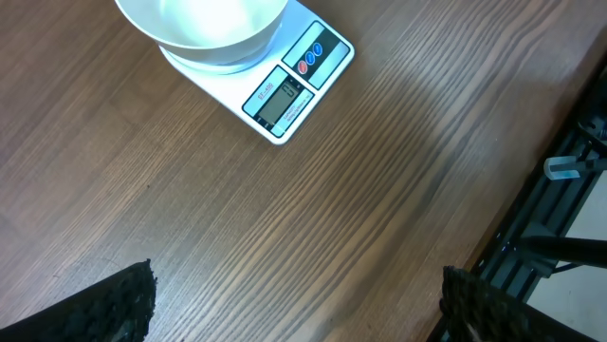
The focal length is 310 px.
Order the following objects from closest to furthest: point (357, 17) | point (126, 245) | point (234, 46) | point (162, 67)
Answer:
point (234, 46) < point (126, 245) < point (162, 67) < point (357, 17)

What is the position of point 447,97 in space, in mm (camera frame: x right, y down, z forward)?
(178, -93, 382)

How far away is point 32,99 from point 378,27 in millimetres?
418

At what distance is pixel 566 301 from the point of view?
1.162 feet

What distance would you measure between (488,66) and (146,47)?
0.426 meters

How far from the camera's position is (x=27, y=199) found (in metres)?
0.331

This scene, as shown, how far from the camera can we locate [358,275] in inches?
13.59

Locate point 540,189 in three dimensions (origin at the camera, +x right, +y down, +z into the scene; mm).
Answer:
(275, 21, 355)

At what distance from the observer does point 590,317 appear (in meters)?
0.354

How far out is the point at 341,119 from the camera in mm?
368

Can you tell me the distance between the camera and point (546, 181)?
1.175 ft

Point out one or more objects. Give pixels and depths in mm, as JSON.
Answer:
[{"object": "scale", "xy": [285, 95], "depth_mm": 347}, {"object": "bowl", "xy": [204, 24], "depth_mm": 332}]

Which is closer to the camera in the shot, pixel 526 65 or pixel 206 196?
pixel 206 196

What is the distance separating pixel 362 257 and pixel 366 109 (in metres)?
0.174

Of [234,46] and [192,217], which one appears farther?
[192,217]

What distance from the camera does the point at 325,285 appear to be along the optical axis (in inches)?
13.44

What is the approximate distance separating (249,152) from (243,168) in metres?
0.020

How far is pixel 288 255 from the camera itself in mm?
343
